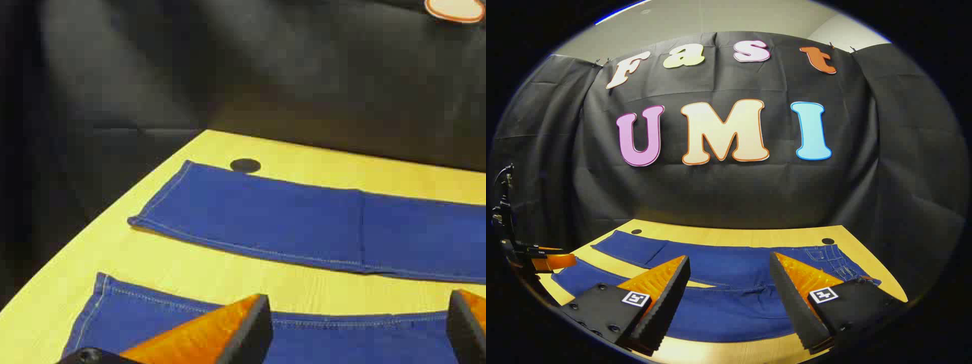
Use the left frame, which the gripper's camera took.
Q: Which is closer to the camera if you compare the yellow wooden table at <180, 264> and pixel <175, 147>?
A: Pretty sure it's the yellow wooden table at <180, 264>.
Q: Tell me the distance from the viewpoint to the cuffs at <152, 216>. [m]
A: Around 0.429 m.
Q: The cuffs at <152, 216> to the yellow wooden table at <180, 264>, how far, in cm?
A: It's about 9.1 cm.
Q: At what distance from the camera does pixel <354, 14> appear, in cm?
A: Approximately 45.9 cm.
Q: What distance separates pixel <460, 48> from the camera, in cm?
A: Somewhere near 42.8 cm.
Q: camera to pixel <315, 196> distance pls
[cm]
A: Its depth is about 45.1 cm.
